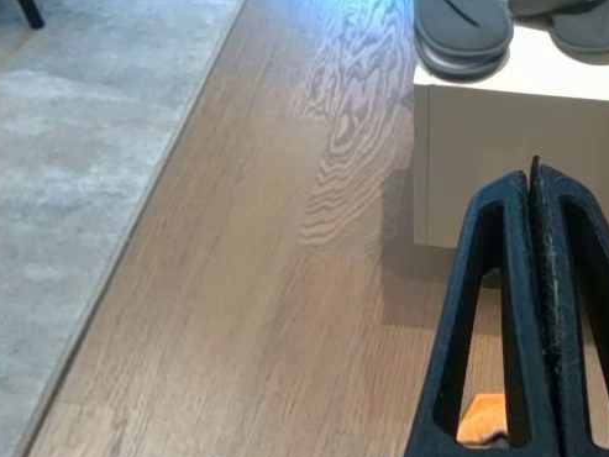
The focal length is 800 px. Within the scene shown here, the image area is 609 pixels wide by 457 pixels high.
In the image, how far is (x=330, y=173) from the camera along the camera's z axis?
142.2 centimetres

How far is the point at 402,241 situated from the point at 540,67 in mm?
443

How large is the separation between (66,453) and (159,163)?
54.3 cm

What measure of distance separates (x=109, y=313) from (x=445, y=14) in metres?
0.677

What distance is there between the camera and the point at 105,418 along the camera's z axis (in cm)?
115.5

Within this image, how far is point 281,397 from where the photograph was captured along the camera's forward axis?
3.736 ft

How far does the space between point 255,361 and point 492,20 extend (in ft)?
1.922

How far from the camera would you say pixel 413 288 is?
48.75 inches

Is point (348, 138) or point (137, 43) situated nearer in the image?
point (348, 138)

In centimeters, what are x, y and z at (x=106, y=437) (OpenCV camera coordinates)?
(-25.8, 27.9, 113.5)

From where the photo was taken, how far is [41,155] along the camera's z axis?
1.515m

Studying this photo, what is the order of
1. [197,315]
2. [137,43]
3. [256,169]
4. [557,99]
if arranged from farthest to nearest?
[137,43], [256,169], [197,315], [557,99]

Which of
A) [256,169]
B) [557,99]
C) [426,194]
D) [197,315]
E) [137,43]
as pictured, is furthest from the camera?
[137,43]

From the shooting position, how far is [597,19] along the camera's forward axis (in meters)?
0.950

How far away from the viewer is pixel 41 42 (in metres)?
1.739

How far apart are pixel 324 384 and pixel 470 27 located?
1.754 ft

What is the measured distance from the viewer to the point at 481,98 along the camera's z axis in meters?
0.934

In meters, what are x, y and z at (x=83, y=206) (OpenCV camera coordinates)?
(-0.359, -0.039, 1.421)

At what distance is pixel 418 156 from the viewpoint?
1.044 metres

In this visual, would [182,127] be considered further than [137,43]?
No

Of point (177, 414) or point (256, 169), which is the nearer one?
point (177, 414)

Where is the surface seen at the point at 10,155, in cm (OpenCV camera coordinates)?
(-50.6, -13.2, 152.2)

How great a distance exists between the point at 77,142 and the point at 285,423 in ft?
2.295
